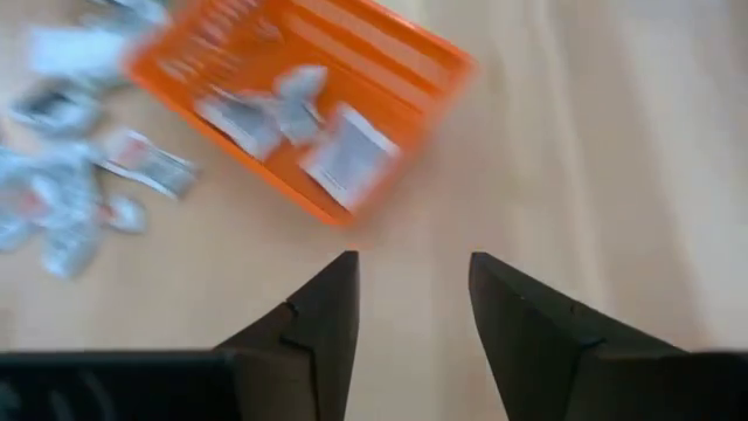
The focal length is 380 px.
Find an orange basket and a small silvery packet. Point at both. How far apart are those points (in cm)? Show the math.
Orange basket: pixel (399, 70), depth ≈ 26.6 cm
Small silvery packet: pixel (136, 159), depth ≈ 24.3 cm
Difference in the image plane ≈ 18.3 cm
Depth difference = 26.6 - 24.3 = 2.3 cm
Total distance = sqrt(difference in the image plane^2 + depth difference^2) = sqrt(18.3^2 + 2.3^2) = 18.4 cm
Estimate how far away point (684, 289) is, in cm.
21.3
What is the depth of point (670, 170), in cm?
24.1
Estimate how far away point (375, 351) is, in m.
0.209
